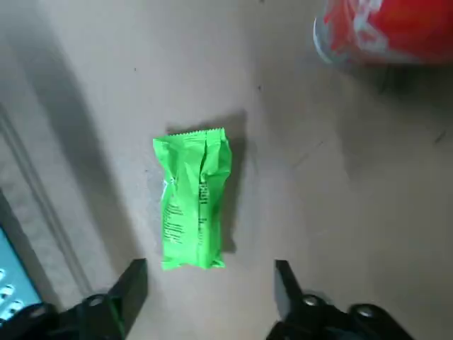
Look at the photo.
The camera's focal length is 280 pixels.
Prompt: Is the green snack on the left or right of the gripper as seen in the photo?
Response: left

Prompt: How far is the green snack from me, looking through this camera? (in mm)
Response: approximately 198mm

